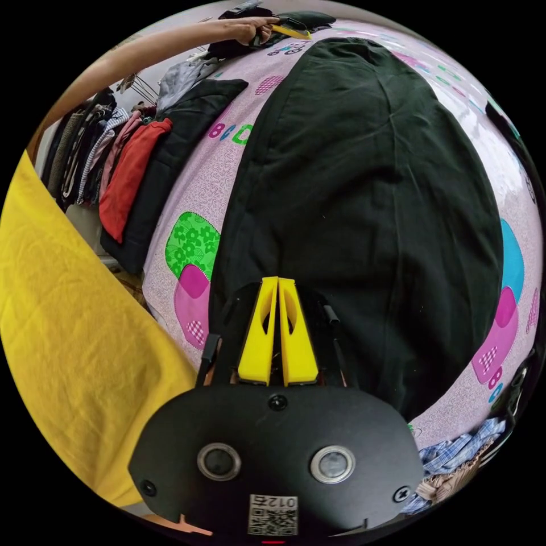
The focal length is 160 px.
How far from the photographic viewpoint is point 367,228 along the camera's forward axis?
0.434ft

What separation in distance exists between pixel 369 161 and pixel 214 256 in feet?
0.779

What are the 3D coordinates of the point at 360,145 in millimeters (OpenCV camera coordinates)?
(94, -144, 123)

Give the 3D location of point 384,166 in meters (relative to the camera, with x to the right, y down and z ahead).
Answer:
(0.115, -0.116, 0.117)

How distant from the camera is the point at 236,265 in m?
0.190

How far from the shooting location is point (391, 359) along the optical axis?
4.44 inches

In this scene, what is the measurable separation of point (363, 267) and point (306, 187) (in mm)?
103

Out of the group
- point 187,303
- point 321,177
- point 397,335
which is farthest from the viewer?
point 187,303

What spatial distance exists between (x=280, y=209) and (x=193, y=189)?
181mm

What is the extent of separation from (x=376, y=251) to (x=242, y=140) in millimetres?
246

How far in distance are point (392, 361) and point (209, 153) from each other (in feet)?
1.338

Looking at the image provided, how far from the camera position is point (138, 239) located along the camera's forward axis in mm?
301

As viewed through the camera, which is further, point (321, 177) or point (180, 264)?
point (180, 264)

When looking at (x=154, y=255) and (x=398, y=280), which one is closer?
(x=398, y=280)

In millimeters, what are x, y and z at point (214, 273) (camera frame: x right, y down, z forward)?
(-78, -6, 201)

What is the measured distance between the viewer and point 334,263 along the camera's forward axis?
0.148m

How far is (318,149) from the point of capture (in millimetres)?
144

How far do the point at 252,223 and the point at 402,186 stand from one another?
0.175 m

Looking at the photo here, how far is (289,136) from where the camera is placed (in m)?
0.155

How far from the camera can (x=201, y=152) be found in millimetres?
247

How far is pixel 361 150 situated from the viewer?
0.404 ft

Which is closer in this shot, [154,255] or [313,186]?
[313,186]

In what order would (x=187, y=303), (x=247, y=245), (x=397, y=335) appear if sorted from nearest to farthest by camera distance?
(x=397, y=335), (x=247, y=245), (x=187, y=303)
